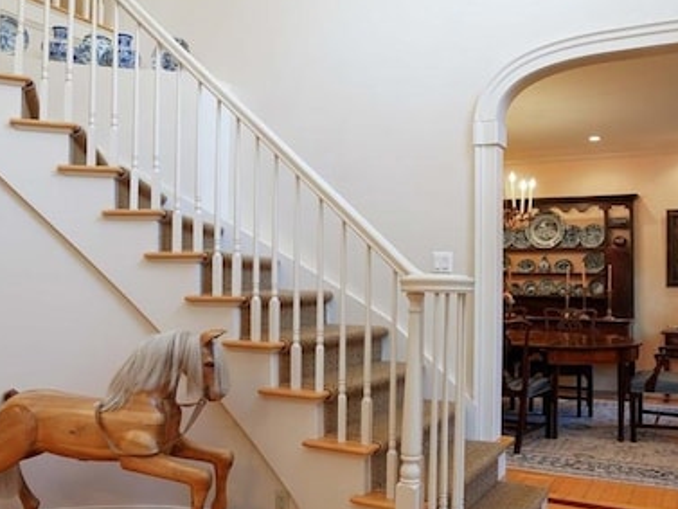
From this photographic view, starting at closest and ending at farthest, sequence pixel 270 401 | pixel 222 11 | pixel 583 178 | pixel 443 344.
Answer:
pixel 443 344 → pixel 270 401 → pixel 222 11 → pixel 583 178

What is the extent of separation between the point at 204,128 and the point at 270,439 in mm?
1963

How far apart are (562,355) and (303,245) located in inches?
84.8

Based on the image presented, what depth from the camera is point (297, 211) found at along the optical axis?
2446 mm

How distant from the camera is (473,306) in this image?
3192 millimetres

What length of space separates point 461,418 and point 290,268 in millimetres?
1815

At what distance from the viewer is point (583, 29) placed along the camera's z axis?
9.94 feet

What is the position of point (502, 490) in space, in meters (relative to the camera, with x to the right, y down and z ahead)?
(0.81, 1.17, 2.98)

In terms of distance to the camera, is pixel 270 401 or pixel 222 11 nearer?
pixel 270 401

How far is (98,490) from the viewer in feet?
9.65

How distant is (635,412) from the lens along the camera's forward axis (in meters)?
4.72

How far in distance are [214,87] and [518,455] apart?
3131 mm

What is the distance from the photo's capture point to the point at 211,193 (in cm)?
375

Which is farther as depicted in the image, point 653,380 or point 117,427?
point 653,380

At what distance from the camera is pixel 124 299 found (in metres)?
2.85

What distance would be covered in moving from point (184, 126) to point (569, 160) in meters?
4.88

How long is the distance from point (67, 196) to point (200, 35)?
75.5 inches

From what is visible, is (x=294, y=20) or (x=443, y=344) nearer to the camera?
(x=443, y=344)

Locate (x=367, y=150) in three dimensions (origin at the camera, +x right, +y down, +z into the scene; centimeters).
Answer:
(17, -60, 357)

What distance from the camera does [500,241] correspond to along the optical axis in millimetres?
3198

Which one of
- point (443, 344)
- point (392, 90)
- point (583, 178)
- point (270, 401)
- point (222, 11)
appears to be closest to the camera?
point (443, 344)

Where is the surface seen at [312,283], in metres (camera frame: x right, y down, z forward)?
(-0.15, 0.17, 3.64)

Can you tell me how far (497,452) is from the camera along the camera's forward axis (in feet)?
9.72
